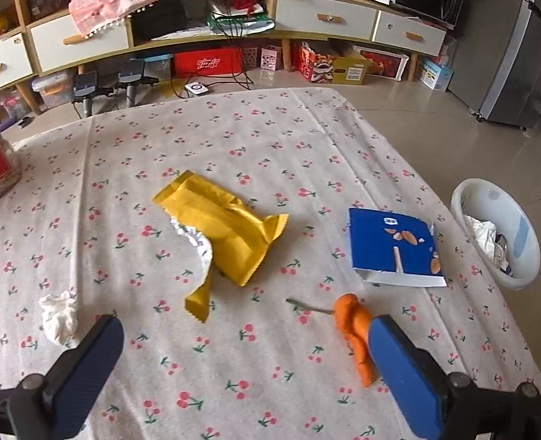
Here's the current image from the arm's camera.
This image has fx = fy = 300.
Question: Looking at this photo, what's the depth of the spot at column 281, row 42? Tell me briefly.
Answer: Looks like 109.5 cm.

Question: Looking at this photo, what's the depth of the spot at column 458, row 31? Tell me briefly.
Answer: Looks like 117.0 cm.

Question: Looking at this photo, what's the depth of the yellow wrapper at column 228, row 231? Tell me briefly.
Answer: Looks like 24.0 cm.

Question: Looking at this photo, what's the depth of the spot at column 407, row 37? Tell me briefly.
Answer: Looks like 113.2 cm.

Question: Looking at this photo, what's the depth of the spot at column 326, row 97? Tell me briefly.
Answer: Looks like 44.2 cm.

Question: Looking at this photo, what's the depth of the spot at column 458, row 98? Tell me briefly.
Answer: Looks like 142.6 cm.

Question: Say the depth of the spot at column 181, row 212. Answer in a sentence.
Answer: It's 25.2 cm away.

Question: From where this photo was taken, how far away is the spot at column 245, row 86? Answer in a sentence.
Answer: I'd estimate 106.9 cm.

